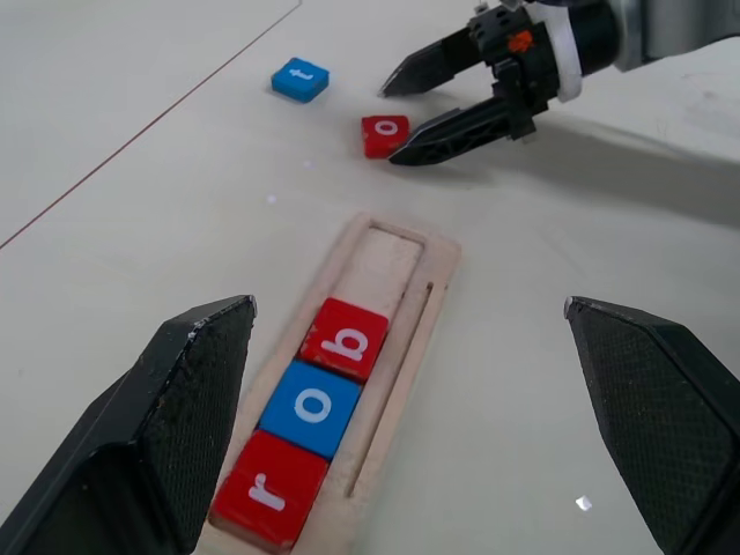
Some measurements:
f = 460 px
the wooden tray at (405, 304) / pixel (528, 59) distance (cm): 14.8
sensor-to-wooden tray at (405, 304) distance (cm): 21.2
pixel (513, 206) camera range (cm): 25.8
distance from camera to pixel (528, 59) (cm): 24.0
pixel (411, 522) distance from lens (cm): 16.1
